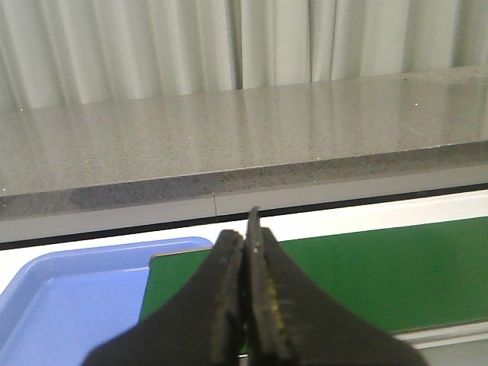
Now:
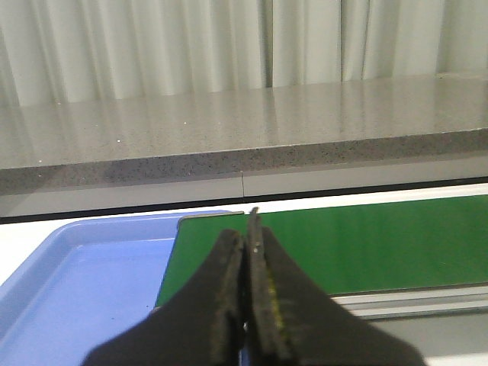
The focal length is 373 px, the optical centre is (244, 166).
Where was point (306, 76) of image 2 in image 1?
[276, 77]
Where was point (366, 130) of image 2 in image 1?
[333, 146]
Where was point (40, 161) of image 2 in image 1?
[4, 189]
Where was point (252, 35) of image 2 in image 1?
[221, 37]
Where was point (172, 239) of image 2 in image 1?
[147, 270]
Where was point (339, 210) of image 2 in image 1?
[308, 242]
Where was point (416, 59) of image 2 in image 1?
[382, 59]
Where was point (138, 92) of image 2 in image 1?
[105, 96]
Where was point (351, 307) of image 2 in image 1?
hidden
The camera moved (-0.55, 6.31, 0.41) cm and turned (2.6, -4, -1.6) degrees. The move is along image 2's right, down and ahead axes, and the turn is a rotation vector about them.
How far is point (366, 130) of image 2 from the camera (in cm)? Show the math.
Match in image 1: (333, 146)
Lens distortion: small
Without the rotation = (333, 146) rotated by (-2.6, 4, 1.6) degrees = (361, 166)
Shift in y = 166 - 130 = 36 px
Pixels from centre = 166 - 166 = 0 px
Depth = (focal length × move down - pixels from centre × move ahead) / shift = (373 × 6.31 - 0 × 0.41) / 36 = (2353.63 - 0) / 36 = 2353.63 / 36 = 65.4 cm
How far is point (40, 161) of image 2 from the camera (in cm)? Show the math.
Match in image 1: (4, 189)
Lens distortion: small
Without the rotation = (4, 189) rotated by (-2.6, 4, 1.6) degrees = (38, 199)
Shift in y = 199 - 161 = 38 px
Pixels from centre = 199 - 166 = 33 px
Depth = (focal length × move down - pixels from centre × move ahead) / shift = (373 × 6.31 - 33 × 0.41) / 38 = (2353.63 - 13.53) / 38 = 2340.1 / 38 = 61.6 cm
